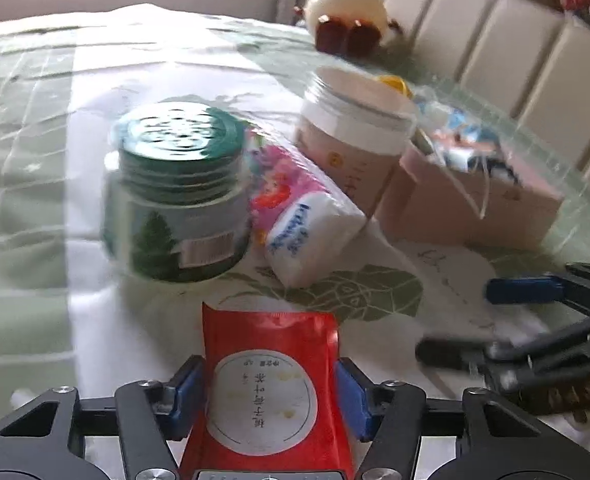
Operator: Which of these two is further from the camera: the point at (106, 209), the brown jar at pixel (351, 139)?
A. the point at (106, 209)
B. the brown jar at pixel (351, 139)
Robot: B.
Operator: Report the depth value at the white tissue pack at pixel (308, 238).
A. 9.3 cm
B. 19.1 cm
C. 39.1 cm
Robot: B.
Operator: What's the extra depth of the padded headboard at pixel (524, 57) beyond the green-lidded jar at pixel (177, 196)?
A. 30.0 cm
B. 131.8 cm
C. 49.1 cm
D. 80.5 cm
Robot: C.
Operator: What's the z-distance of the point at (245, 193) from the camera?
A. 85.9 cm
B. 8.6 cm
C. 40.0 cm
D. 18.6 cm
Robot: D.
Operator: For this image, is the camera closer to the point at (320, 342) or not, when compared with the point at (559, 85)?
A. Yes
B. No
Robot: A.
Operator: Determine whether the red packet at pixel (267, 387) or the point at (388, 162) is closer to the camera.
A. the red packet at pixel (267, 387)
B. the point at (388, 162)
Robot: A.
Operator: From the red packet at pixel (267, 387), how far is the white tissue pack at pixel (308, 238)?
A. 3.6 cm
B. 7.7 cm
Robot: B.
